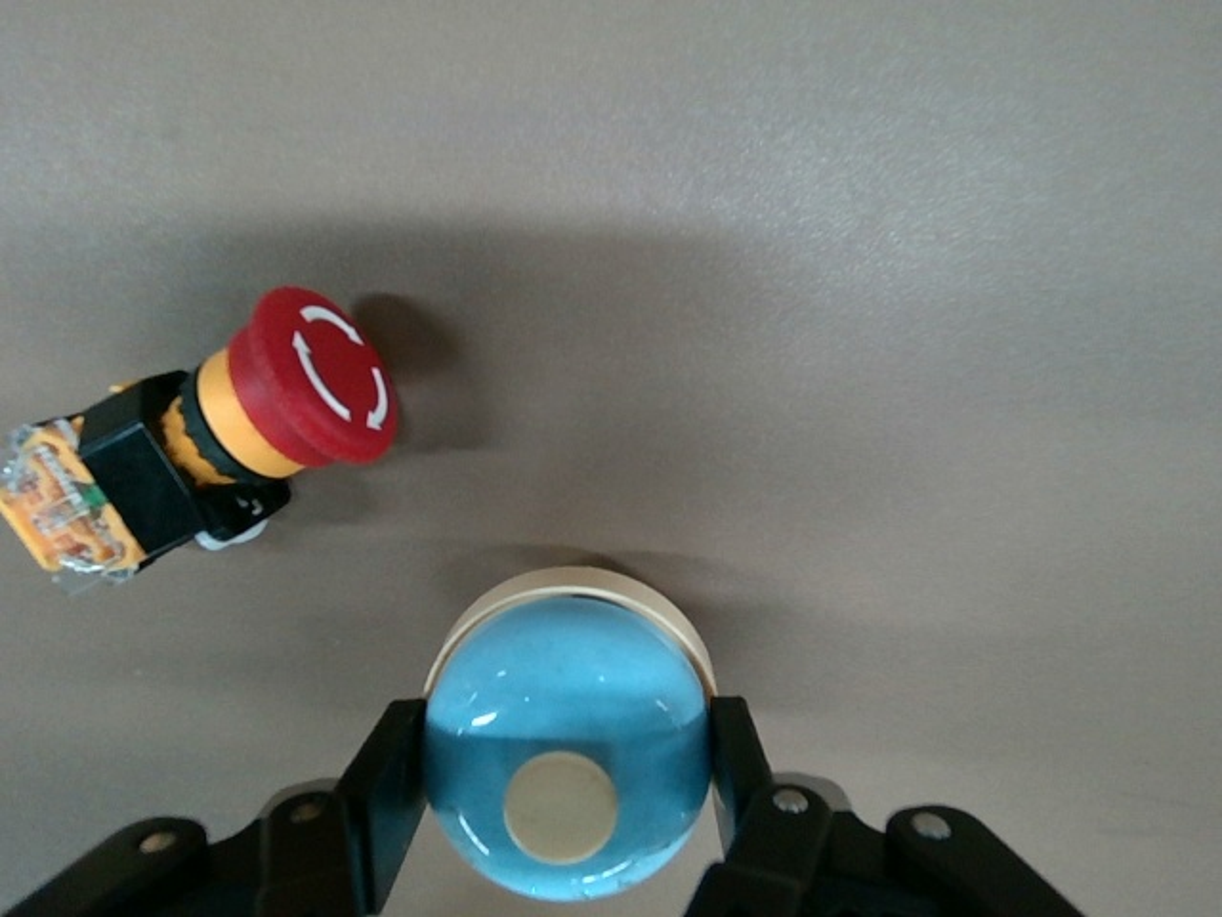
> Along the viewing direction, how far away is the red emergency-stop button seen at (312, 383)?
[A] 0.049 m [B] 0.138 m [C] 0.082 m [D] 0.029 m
[B] 0.138 m
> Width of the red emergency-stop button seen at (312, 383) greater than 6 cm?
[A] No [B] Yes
[A] No
